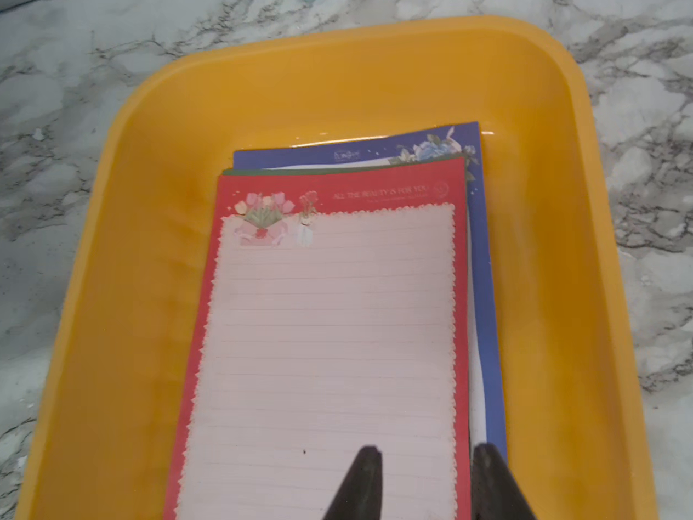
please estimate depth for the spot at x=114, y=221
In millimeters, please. Around 212 mm
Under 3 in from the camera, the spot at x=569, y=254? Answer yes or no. No
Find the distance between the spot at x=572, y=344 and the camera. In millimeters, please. Around 164 mm
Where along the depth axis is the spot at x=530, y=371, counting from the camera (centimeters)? Around 18.3 cm
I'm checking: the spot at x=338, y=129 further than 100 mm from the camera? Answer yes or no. Yes
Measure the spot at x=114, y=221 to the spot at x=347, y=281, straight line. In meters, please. Around 0.121 m
